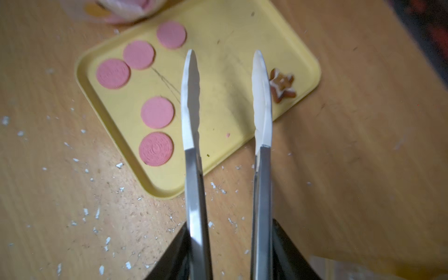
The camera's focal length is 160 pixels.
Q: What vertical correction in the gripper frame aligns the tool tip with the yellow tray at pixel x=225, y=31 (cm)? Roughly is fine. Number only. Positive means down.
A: -12
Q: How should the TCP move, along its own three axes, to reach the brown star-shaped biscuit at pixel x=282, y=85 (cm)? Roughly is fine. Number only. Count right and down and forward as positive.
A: [8, -5, 18]
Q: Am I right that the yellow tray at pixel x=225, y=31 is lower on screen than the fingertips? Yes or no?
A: no
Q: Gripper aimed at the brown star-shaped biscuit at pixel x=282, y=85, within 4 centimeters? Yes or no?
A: no
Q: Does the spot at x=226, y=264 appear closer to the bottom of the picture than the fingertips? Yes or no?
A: yes
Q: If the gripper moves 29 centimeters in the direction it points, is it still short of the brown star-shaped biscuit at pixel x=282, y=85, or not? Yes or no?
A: no
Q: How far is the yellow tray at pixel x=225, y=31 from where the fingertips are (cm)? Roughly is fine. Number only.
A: 27
